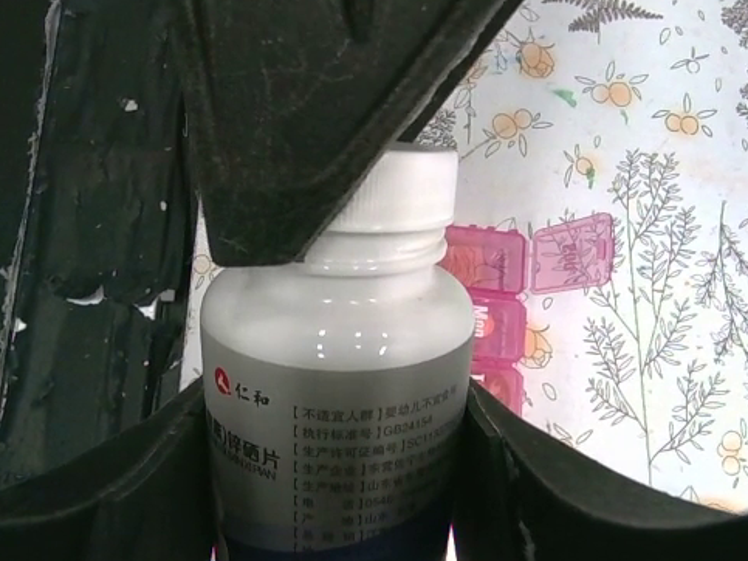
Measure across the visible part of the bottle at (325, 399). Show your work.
Actual size ≈ 4.6 cm
Endpoints: (207, 406), (466, 391)
Apparent size = √((466 - 207)² + (406 - 391)²) = 259 px
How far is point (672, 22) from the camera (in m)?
0.301
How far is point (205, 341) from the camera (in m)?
0.103
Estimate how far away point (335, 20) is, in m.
0.072
